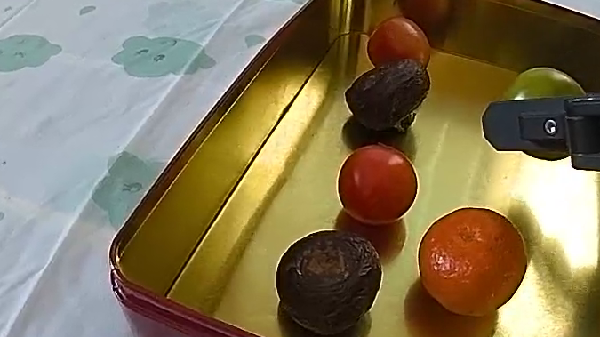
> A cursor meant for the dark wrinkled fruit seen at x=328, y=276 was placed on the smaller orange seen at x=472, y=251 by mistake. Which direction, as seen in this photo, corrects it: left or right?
Left
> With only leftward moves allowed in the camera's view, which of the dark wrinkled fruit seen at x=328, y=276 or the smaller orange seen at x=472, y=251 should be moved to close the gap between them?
The smaller orange
